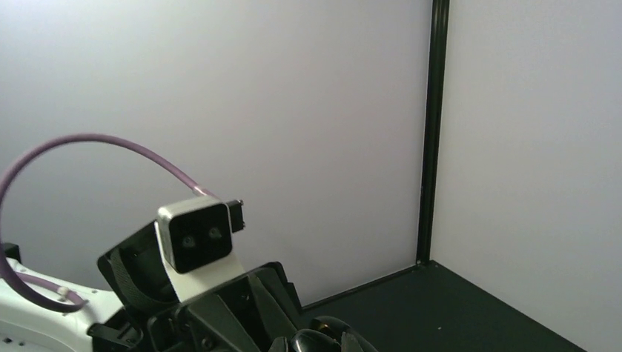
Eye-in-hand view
point (612,243) distance from viewpoint (centimeters) ... 56.8
extra camera distance point (419,117) compared to point (101,44) (centimeters) ... 35.6
point (214,61) z-depth (centimeters) ... 60.5
farthest of point (25,118) and point (269,285) ... point (25,118)
point (577,250) z distance from camera (centimeters) ... 61.9
